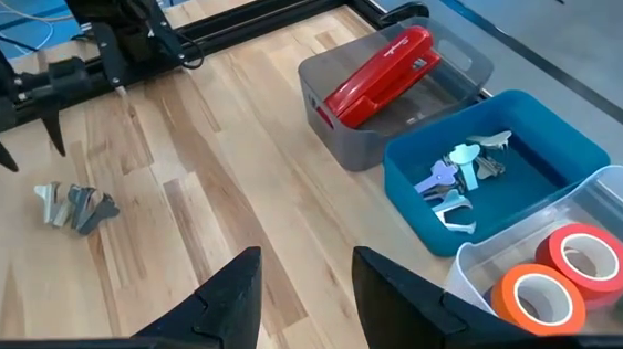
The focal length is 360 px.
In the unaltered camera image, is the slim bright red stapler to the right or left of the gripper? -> Right.
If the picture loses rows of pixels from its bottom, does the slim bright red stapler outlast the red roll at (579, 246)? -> Yes.
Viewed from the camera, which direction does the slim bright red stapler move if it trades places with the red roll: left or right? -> Right.
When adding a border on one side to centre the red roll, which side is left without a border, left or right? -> Left.
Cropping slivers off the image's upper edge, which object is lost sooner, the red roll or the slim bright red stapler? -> The slim bright red stapler.
